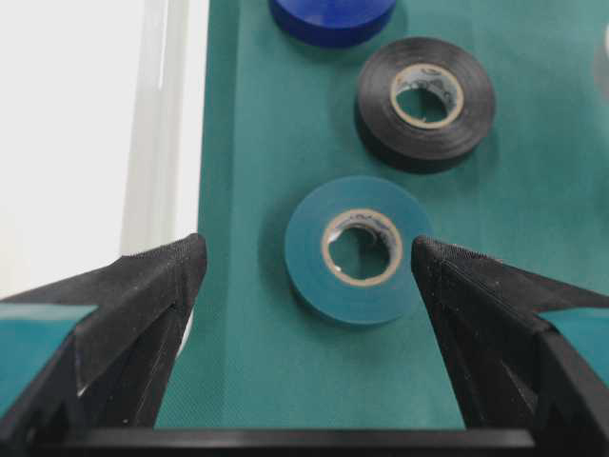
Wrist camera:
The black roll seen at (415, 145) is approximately 0.069 meters in width.
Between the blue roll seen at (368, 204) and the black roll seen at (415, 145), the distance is 0.039 meters.
